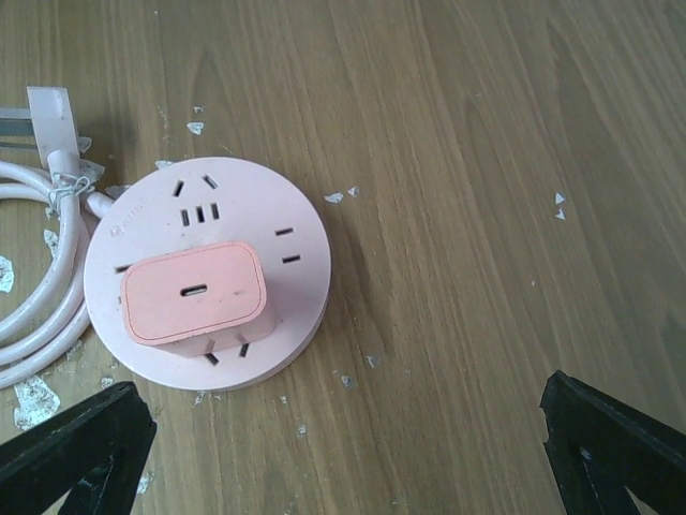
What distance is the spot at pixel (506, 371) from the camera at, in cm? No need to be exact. Roughly 20 cm.
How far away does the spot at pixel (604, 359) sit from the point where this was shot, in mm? Roughly 205 mm.
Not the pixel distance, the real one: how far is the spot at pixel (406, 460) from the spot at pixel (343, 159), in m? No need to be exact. My estimate is 0.15 m.
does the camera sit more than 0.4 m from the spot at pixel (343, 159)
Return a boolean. false
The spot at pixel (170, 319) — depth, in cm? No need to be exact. About 12 cm.
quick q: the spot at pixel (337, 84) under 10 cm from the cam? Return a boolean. false
